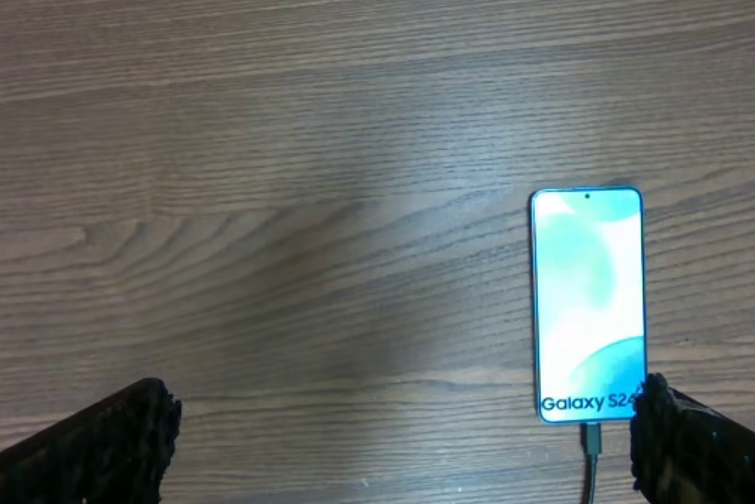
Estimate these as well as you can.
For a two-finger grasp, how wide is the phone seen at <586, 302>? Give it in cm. The phone seen at <586, 302> has a width of 7.3 cm.
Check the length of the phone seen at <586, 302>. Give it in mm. At full length, the phone seen at <586, 302> measures close to 156 mm.
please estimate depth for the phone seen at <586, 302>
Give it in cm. Looking through the camera, the phone seen at <586, 302> is about 32.7 cm away.
